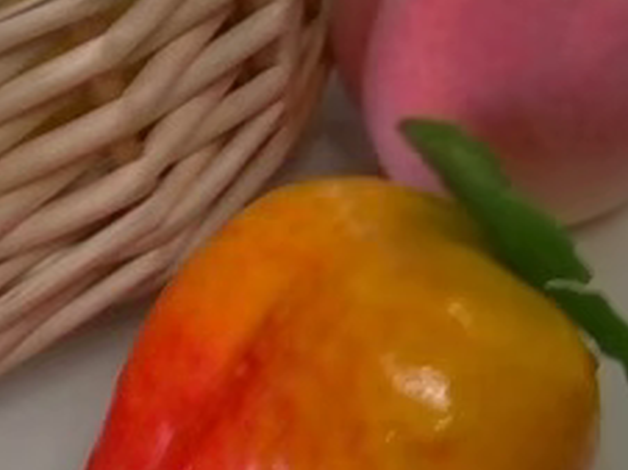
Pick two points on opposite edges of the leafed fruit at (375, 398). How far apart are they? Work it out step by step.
Real span ≈ 6.4 cm
Edge pixels: (102, 435), (598, 369)
Apparent span = sqrt((598 - 102)^2 + (435 - 369)^2) = 500 px
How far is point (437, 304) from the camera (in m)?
0.127
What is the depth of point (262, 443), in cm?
13.0
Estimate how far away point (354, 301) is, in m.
0.130
